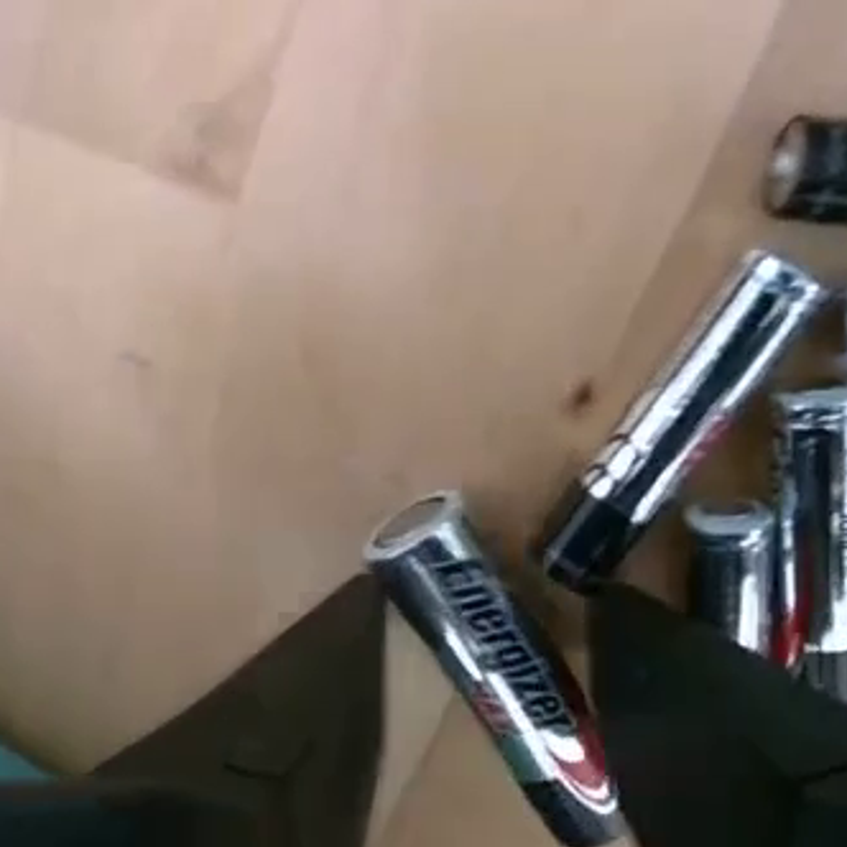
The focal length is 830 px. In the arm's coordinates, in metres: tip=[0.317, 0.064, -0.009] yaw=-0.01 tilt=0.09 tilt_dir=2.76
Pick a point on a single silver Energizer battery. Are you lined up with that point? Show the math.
Single silver Energizer battery: at (498, 669)
Where the gripper would land: (504, 612)
Offset right in the picture ≈ -0.001 m
Offset up in the picture ≈ 0.000 m
Picture right, in the arm's axes = (cos(yaw), sin(yaw)) = (cos(-0.01), sin(-0.01)) = (1.000, -0.010)
Picture up, in the arm's axes = (-sin(yaw), cos(yaw)) = (0.010, 1.000)
Move = offset right × picture right + offset up × picture up = -0.001 × (1.000, -0.010) + 0.000 × (0.010, 1.000) = (-0.001, 0.000) m
New position = tip + move = (0.317, 0.064) + (-0.001, 0.000) = (0.316, 0.064) m
Distance to move = √((-0.001)² + 0.000²) = 0.001 m
Lined up (within 0.02 m)? 0.001 < 0.02, so yes
